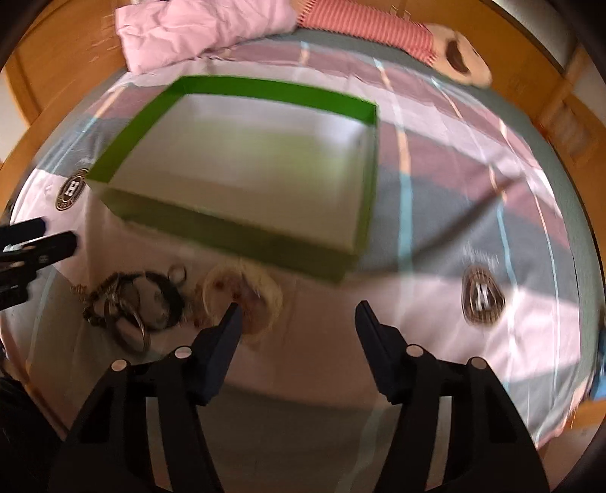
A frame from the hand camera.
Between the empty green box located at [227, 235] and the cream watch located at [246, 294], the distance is 5.7 cm.
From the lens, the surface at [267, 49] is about 45.1 cm away.
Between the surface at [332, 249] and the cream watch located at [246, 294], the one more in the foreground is the surface at [332, 249].
